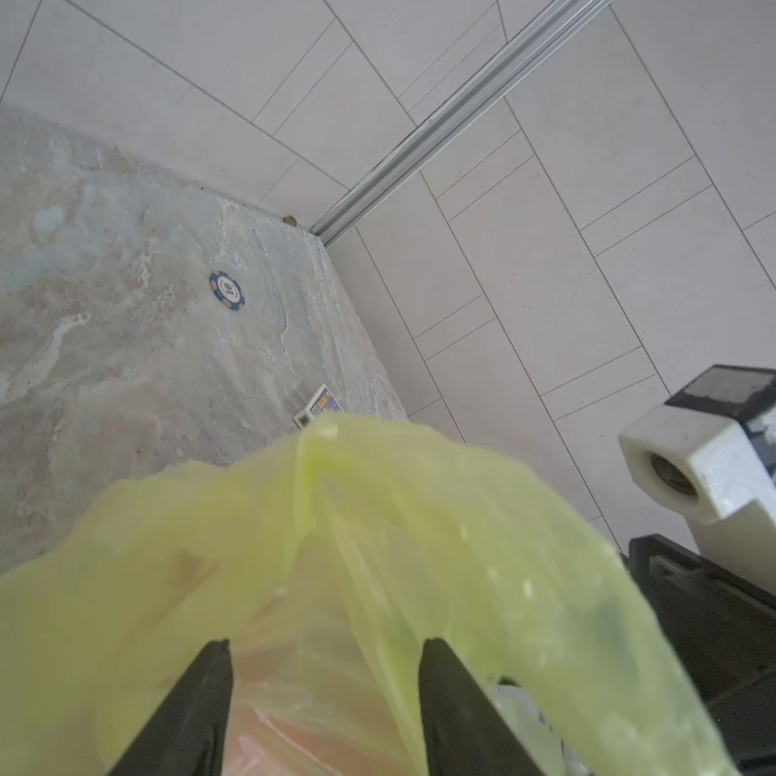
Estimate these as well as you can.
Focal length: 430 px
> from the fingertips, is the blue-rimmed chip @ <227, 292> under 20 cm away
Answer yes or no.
No
